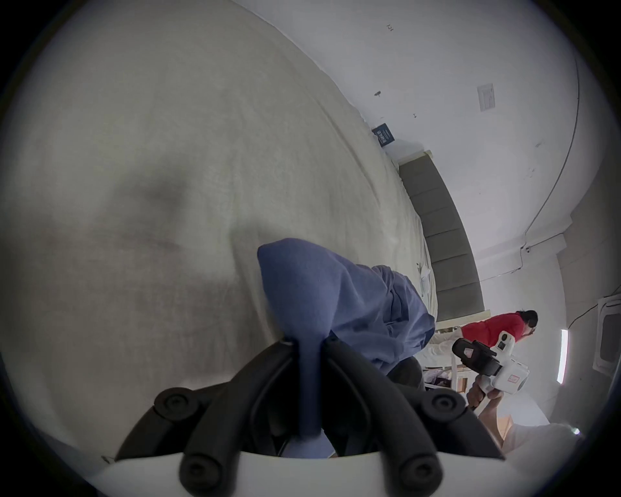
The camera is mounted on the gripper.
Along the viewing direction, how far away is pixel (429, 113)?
Roughly 826 mm.
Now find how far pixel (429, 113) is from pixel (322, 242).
Roughly 1337 mm.
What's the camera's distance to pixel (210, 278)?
Roughly 101 mm.
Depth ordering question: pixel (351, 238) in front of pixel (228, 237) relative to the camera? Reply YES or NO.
NO.
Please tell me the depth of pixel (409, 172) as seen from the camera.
Roughly 1111 mm.
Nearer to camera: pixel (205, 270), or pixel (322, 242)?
Pixel (205, 270).
